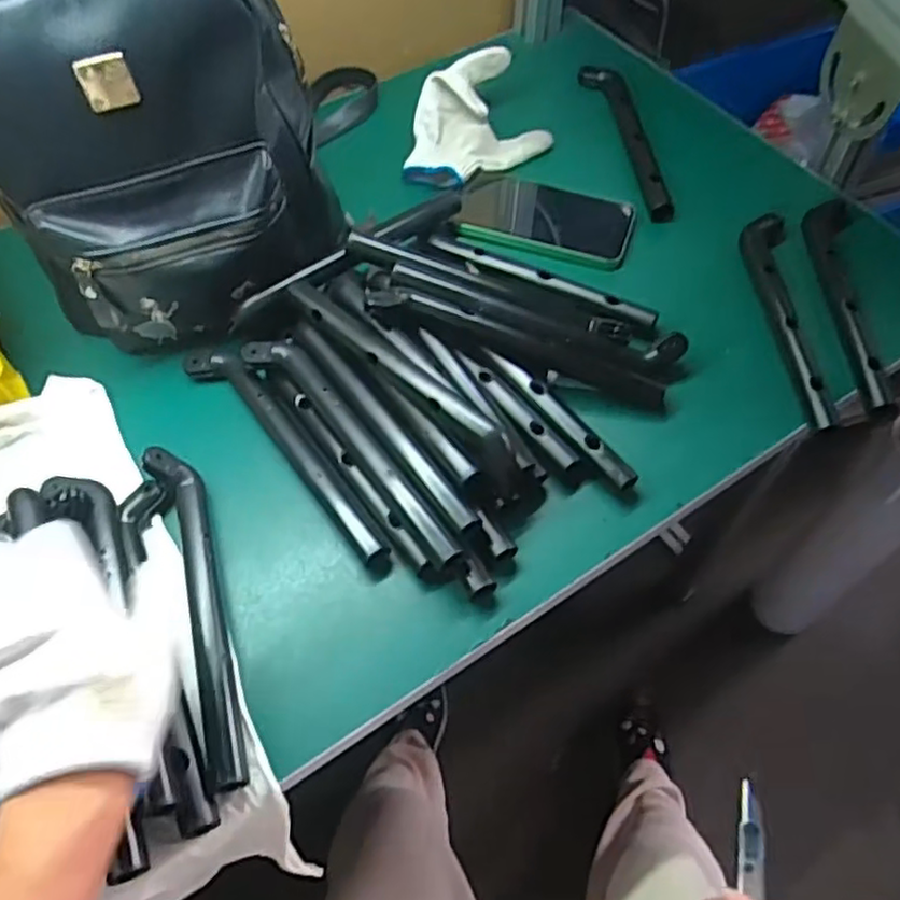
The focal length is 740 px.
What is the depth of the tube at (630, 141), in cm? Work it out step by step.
Edge pixels: (593, 65), (673, 218)
Actual size ≈ 17.8 cm
Apparent size = sqrt((673 - 593)^2 + (218 - 65)^2) = 173 px
Depth = focal length * actual size / apparent size = 740 * 17.8 / 173 = 76.1 cm
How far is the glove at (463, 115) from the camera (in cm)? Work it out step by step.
Edge pixels: (506, 47), (406, 178)
Actual size ≈ 16.3 cm
Apparent size = sqrt((506 - 406)^2 + (178 - 47)^2) = 165 px
Depth = focal length * actual size / apparent size = 740 * 16.3 / 165 = 73.1 cm
